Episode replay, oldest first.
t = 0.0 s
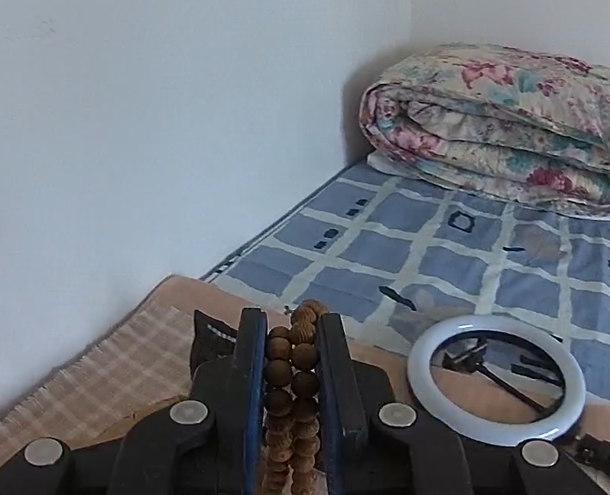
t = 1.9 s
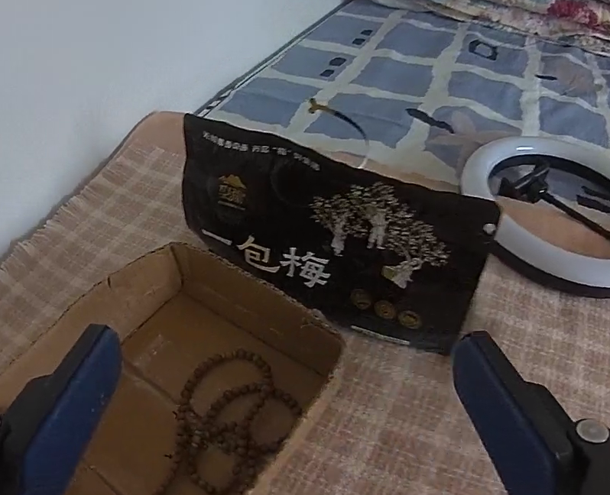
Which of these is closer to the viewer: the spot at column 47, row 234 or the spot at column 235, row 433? the spot at column 235, row 433
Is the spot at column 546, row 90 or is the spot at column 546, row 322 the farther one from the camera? the spot at column 546, row 90
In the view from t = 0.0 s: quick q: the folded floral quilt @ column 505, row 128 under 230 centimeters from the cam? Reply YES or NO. YES
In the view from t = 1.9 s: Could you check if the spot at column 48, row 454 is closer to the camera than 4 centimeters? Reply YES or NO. NO
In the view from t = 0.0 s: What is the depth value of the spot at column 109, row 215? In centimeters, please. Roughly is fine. 60 centimeters
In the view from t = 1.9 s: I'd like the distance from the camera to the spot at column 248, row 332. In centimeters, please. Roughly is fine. 36 centimeters
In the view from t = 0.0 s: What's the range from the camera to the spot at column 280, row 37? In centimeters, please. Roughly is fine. 82 centimeters
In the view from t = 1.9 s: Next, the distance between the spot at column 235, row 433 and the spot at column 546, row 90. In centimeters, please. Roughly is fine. 71 centimeters
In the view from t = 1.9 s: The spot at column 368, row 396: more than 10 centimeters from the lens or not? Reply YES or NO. YES
